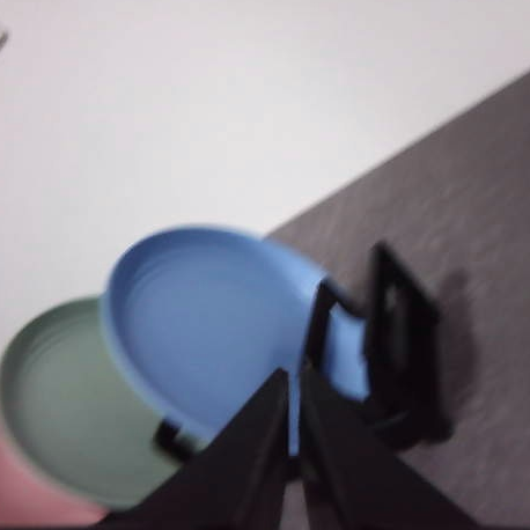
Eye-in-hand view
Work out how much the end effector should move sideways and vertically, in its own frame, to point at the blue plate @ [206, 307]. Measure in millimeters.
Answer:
left by 63 millimeters; down by 100 millimeters
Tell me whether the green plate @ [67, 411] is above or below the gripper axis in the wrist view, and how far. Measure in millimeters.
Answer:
down by 197 millimeters
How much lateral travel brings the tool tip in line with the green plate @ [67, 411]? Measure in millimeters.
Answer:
left by 182 millimeters
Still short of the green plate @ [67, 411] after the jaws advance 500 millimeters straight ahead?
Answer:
no
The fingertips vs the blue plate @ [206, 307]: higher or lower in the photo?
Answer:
lower
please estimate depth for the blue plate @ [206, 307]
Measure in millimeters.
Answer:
385 millimeters
